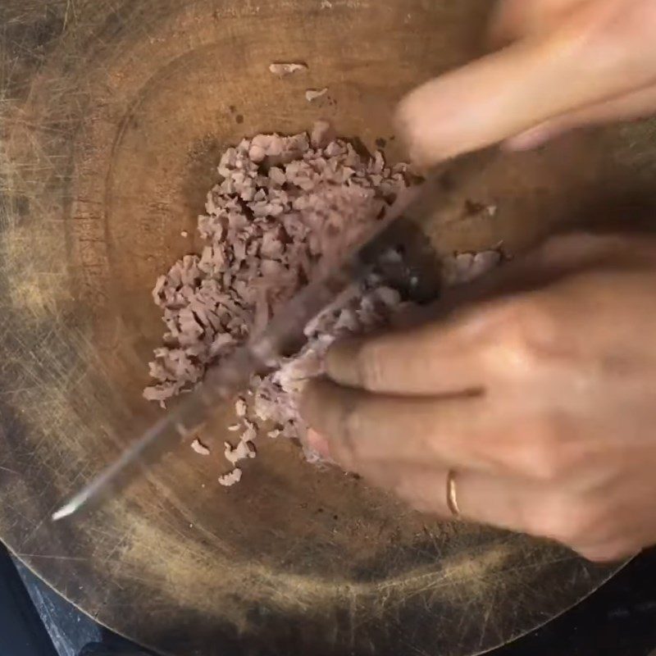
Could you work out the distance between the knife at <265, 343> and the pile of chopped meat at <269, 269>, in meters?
0.027 meters
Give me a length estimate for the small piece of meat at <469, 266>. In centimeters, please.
Around 2.2 centimeters long.
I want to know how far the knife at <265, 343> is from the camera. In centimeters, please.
Approximately 44.9 centimeters.
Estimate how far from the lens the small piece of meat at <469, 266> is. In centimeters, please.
I'd say 45.4 centimeters.
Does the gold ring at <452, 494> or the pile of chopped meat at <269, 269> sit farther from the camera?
I think the pile of chopped meat.
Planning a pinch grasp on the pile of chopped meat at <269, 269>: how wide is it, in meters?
About 0.074 meters across.
